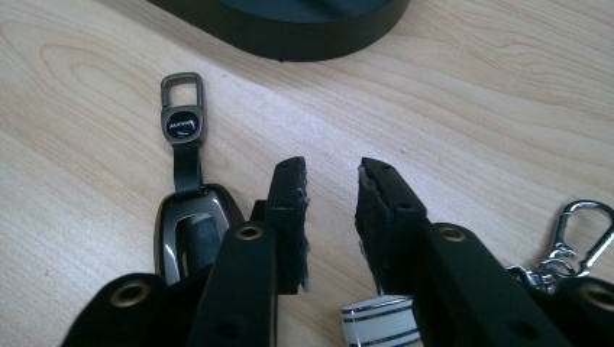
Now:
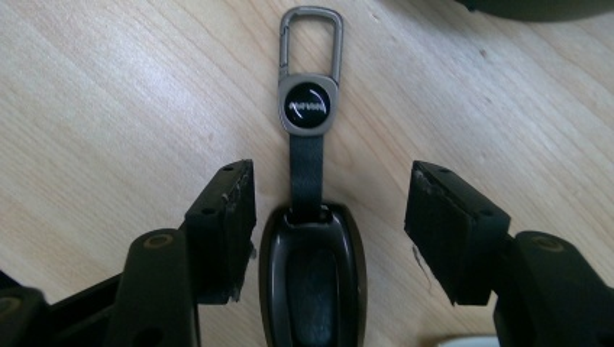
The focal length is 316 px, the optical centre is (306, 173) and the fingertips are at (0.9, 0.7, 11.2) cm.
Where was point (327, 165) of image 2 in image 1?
[207, 168]
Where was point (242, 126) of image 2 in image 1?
[141, 155]
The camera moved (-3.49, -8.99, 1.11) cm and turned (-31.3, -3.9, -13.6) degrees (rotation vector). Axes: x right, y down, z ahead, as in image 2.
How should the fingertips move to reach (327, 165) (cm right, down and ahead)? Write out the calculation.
In image 1: (207, 168)
Lens distortion: small
With the camera's turn undone = (207, 168) rotated by (31.3, 3.9, 13.6) degrees = (241, -50)
Disparity in y = -50 − 165 = -215 px
Pixels from centre = -50 − 173 = -223 px
Depth = (focal length × move down − pixels from centre × move ahead) ÷ disparity = (316 × (-8.99) − (-223) × 1.11) ÷ (-215) = (-2840.84 − (-247.53)) ÷ (-215) = -2593.31 ÷ (-215) = 12.1 cm
Right of the camera = (x − centre x) × depth ÷ focal length = (327 − 306) × 12.1 ÷ 316 = 0.8 cm
Down from the camera = (y − centre y) × depth ÷ focal length = (165 − 173) × 12.1 ÷ 316 = -0.3 cm
From the fingertips = (right, down, depth) − fingertips = (0.8, -0.3, 12.1) − (0.9, 0.7, 11.2) = (-0.1, -1.0, 0.9) cm
Between the fingers? maybe
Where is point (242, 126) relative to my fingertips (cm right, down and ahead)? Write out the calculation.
In image 1: (141, 155)
Lens distortion: small
With the camera's turn undone = (141, 155) rotated by (31.3, 3.9, 13.6) degrees = (165, -88)
Disparity in y = -88 − 126 = -214 px
Pixels from centre = -88 − 173 = -261 px
Depth = (focal length × move down − pixels from centre × move ahead) ÷ disparity = (316 × (-8.99) − (-261) × 1.11) ÷ (-214) = (-2840.84 − (-289.71)) ÷ (-214) = -2551.13 ÷ (-214) = 11.9 cm
Right of the camera = (x − centre x) × depth ÷ focal length = (242 − 306) × 11.9 ÷ 316 = -2.4 cm
Down from the camera = (y − centre y) × depth ÷ focal length = (126 − 173) × 11.9 ÷ 316 = -1.8 cm
From the fingertips = (right, down, depth) − fingertips = (-2.4, -1.8, 11.9) − (0.9, 0.7, 11.2) = (-3.3, -2.5, 0.7) cm
Between the fingers? no
